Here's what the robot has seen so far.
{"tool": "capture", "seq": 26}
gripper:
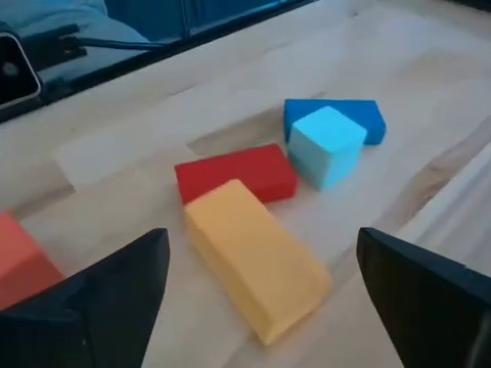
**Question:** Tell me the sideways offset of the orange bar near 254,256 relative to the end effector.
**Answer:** Probably 0.003 meters left.

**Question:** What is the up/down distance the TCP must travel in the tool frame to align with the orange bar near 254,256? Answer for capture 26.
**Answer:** The orange bar near 254,256 is 0.017 meters down.

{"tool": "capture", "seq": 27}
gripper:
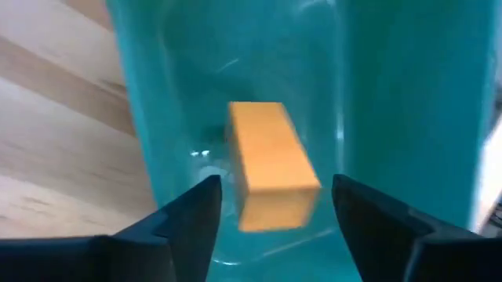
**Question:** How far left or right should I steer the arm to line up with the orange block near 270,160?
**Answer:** Roughly 0.005 meters left for the orange block near 270,160.

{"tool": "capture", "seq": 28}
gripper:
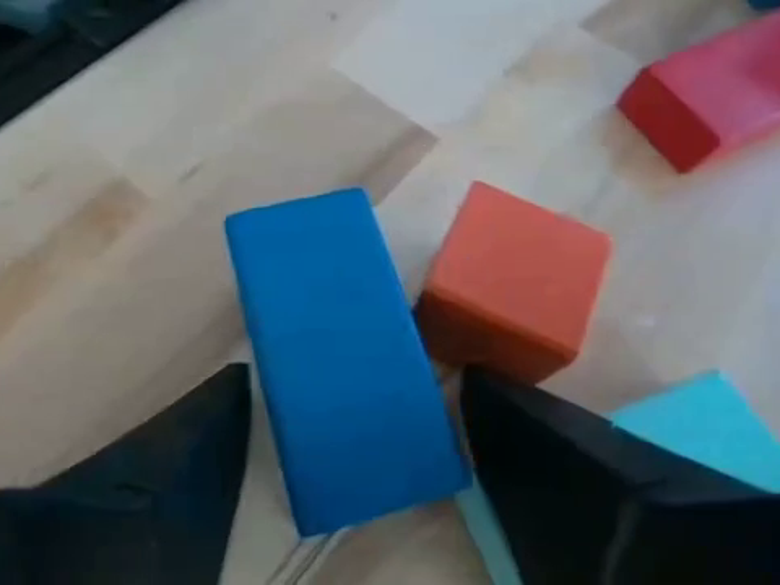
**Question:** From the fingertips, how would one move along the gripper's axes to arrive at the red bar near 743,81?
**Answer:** 0.102 meters right, 0.059 meters up and 0.054 meters forward, gripper frame.

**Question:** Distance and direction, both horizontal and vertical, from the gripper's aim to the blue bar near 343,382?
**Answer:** Correction is 0.006 meters left and 0.012 meters up.

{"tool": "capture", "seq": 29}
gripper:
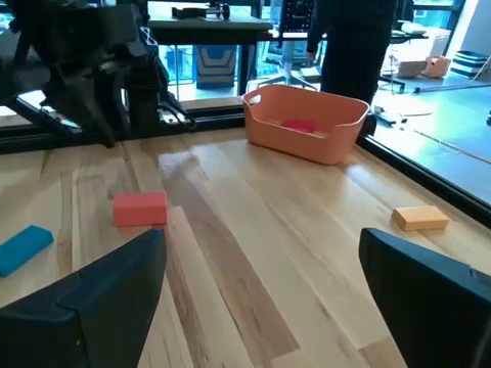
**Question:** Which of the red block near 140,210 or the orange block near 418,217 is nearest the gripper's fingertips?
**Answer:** The red block is nearer.

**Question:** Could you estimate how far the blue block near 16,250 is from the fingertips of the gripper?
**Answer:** Around 0.328 meters to the blue block near 16,250.

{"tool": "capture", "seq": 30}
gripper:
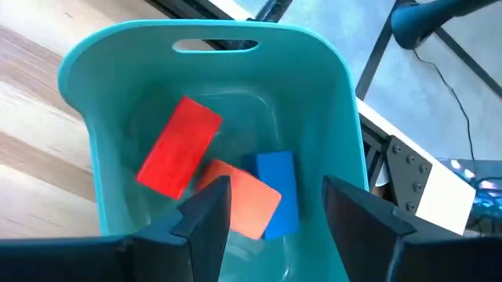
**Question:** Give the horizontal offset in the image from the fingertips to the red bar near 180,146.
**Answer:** Roughly 0.058 meters left.

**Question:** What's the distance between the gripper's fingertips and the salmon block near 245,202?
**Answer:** The fingertips are 0.061 meters from the salmon block near 245,202.

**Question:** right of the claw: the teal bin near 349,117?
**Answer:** Yes.

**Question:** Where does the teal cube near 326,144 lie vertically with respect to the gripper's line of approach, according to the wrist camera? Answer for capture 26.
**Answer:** It's 0.016 meters up.

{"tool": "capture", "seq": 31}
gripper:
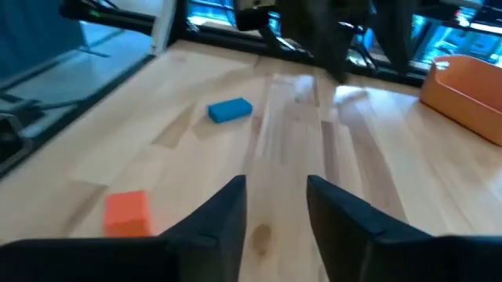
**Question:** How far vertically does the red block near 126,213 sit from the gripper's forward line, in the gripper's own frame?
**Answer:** Just 0.068 meters down.

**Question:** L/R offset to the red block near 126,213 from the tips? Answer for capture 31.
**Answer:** Roughly 0.113 meters left for the red block near 126,213.

